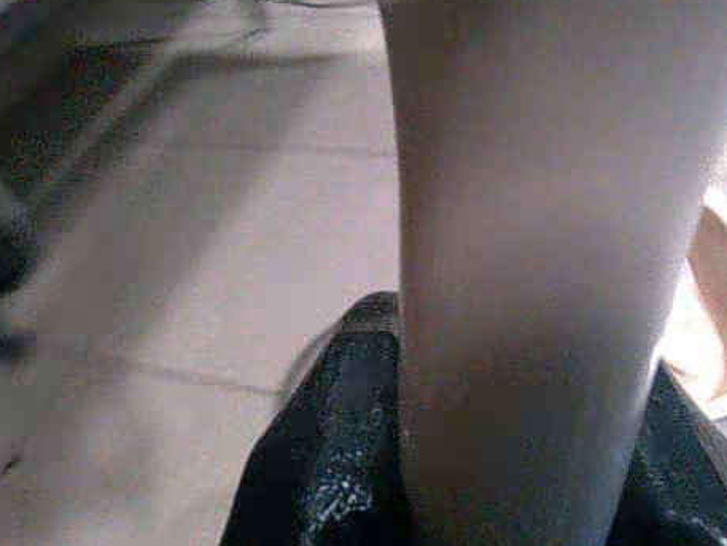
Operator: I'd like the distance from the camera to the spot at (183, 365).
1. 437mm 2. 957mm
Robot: 2. 957mm
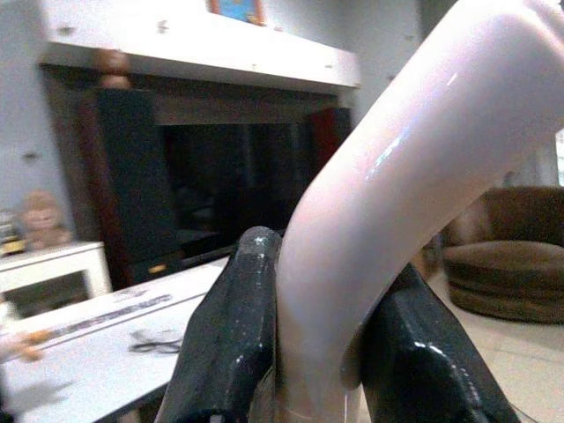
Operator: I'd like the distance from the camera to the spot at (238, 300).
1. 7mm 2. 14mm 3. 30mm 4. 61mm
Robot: 4. 61mm
